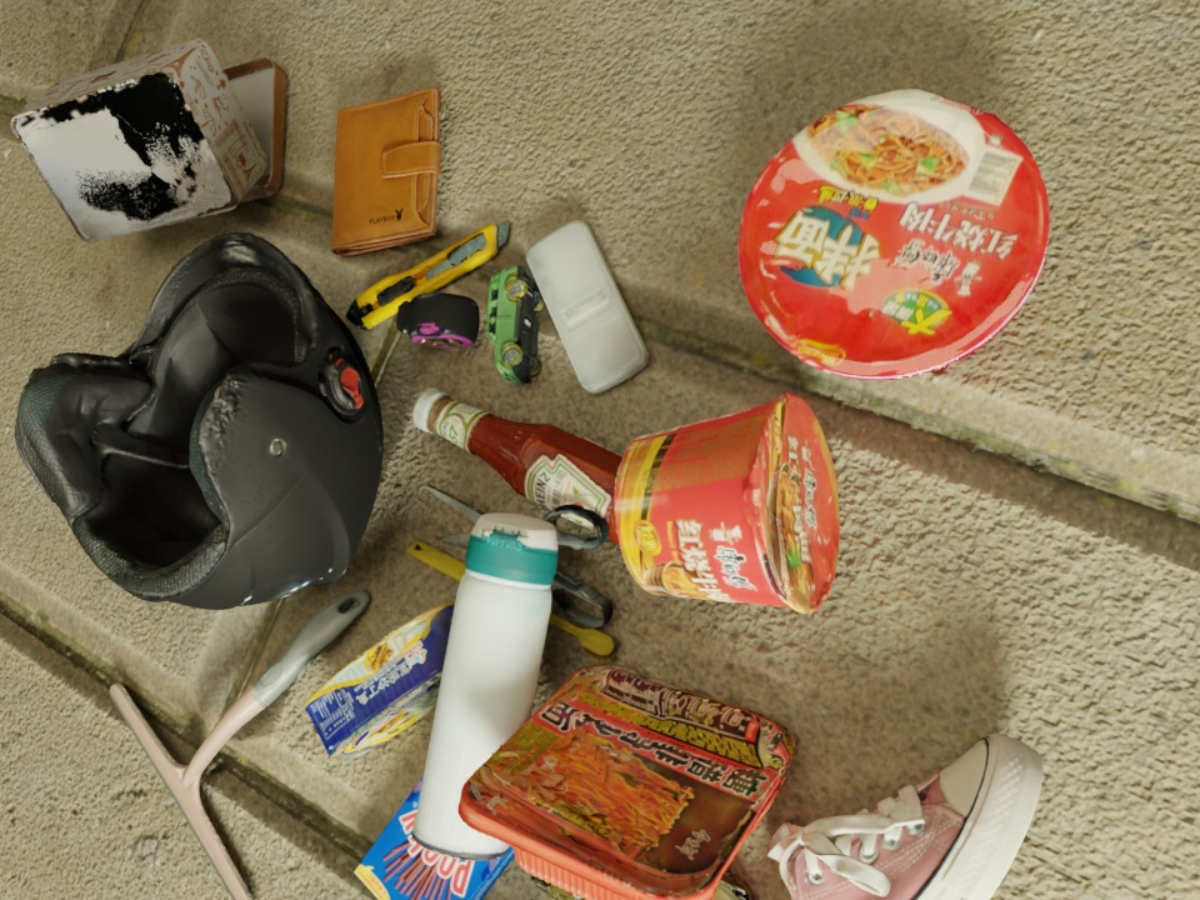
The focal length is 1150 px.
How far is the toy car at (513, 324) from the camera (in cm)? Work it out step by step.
Opposite edges: (514, 265), (513, 382)
True size across the view ≈ 9.0 cm
Apparent size = √((514 − 513)² + (382 − 265)²) = 117 px
Distance from the camera = focal length × true size / apparent size = 1150 × 9.0 / 117 = 88.5 cm
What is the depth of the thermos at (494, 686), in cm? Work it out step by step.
Opposite edges: (520, 514), (457, 857)
True size across the view ≈ 23.6 cm
Apparent size = √((520 − 457)² + (857 − 514)²) = 349 px
Distance from the camera = focal length × true size / apparent size = 1150 × 23.6 / 349 = 77.8 cm
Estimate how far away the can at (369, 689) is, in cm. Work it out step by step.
Opposite edges: (307, 715), (452, 606)
True size across the view ≈ 13.4 cm
Apparent size = √((452 − 307)² + (715 − 606)²) = 181 px
Distance from the camera = focal length × true size / apparent size = 1150 × 13.4 / 181 = 85.1 cm
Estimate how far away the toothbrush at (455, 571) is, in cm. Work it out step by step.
Opposite edges: (408, 547), (614, 652)
True size across the view ≈ 17.1 cm
Apparent size = √((614 − 408)² + (652 − 547)²) = 231 px
Distance from the camera = focal length × true size / apparent size = 1150 × 17.1 / 231 = 85.1 cm
